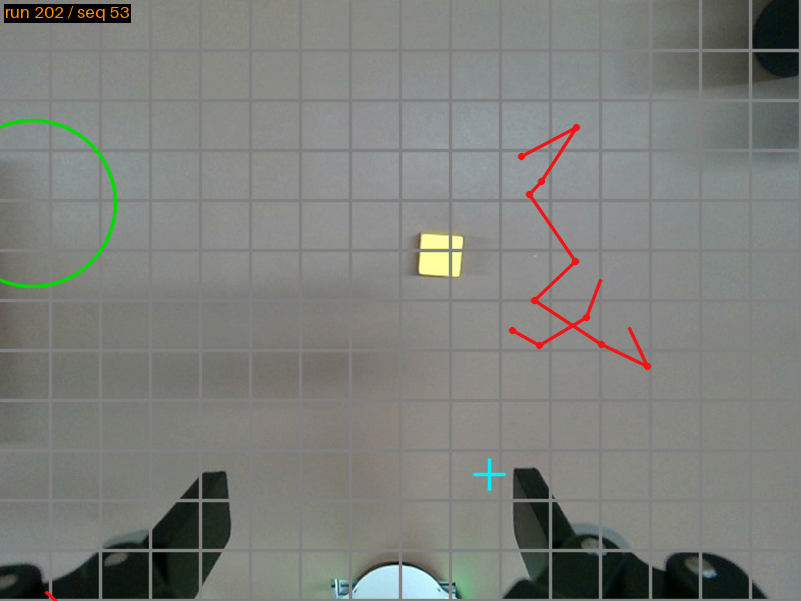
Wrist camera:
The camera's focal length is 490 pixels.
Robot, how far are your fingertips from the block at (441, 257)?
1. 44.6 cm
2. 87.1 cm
1
